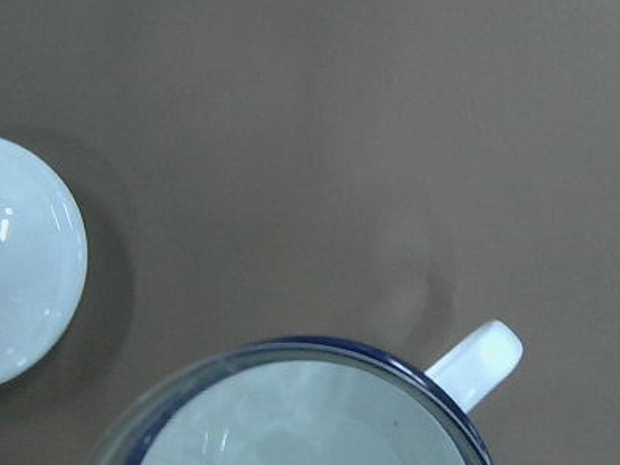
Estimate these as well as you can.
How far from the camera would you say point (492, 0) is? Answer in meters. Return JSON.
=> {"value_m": 0.309}
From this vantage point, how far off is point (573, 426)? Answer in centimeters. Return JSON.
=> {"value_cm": 28.6}
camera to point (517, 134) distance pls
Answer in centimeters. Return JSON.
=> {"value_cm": 30.1}
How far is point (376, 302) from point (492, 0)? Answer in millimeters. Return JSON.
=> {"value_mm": 137}
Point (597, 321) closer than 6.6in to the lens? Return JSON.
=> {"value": false}
